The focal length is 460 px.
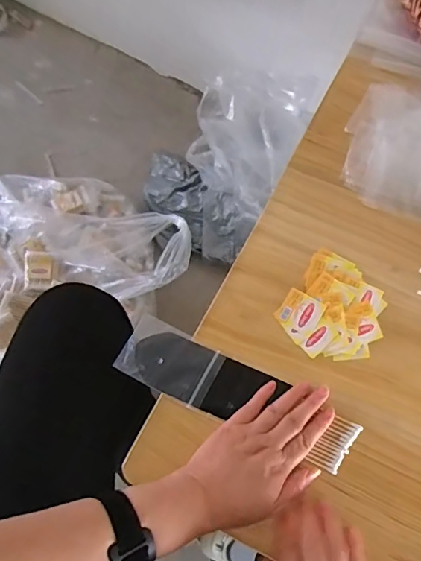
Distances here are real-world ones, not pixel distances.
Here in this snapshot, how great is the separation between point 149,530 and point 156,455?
0.334 ft

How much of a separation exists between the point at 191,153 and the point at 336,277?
70.6cm

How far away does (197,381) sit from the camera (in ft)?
1.54

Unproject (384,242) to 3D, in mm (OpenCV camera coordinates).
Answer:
(199, -43, 514)

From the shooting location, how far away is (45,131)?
1.20 metres

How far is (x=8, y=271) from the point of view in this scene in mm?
932

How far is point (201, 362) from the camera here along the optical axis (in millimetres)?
477

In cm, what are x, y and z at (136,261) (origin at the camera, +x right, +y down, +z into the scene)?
(-15.1, -3.6, 98.0)

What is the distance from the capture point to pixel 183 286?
1053 millimetres

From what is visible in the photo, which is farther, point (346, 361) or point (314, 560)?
point (346, 361)

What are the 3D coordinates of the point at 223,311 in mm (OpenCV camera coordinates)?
(15, 34, 499)

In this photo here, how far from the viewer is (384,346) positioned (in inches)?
18.70

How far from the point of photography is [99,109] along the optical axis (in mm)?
1220

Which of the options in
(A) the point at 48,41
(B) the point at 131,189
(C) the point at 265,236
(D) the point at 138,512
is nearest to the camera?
(D) the point at 138,512

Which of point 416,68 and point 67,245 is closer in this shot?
point 416,68

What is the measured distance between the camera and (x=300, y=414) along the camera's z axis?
1.455 feet

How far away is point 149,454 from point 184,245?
0.44 meters

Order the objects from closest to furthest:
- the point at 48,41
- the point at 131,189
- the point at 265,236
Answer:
the point at 265,236 → the point at 131,189 → the point at 48,41

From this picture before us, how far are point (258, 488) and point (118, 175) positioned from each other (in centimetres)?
90.4

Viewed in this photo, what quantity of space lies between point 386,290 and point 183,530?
31.9cm

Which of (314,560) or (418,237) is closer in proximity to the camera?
(314,560)

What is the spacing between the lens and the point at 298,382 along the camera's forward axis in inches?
18.51

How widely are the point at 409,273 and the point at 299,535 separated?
297 millimetres
